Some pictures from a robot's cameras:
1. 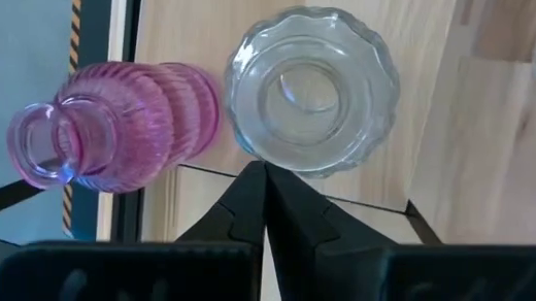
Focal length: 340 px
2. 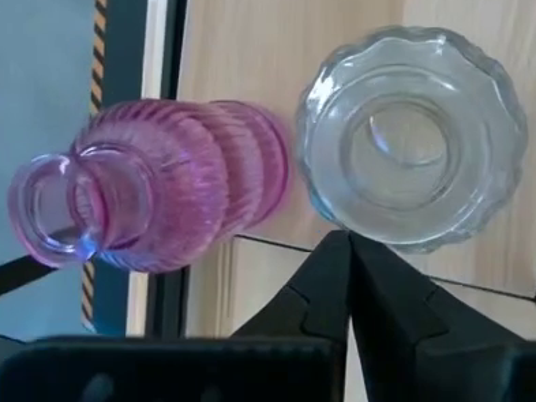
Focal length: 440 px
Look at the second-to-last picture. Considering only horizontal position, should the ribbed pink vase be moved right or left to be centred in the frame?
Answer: right
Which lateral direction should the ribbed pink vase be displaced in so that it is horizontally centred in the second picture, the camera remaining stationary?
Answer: right
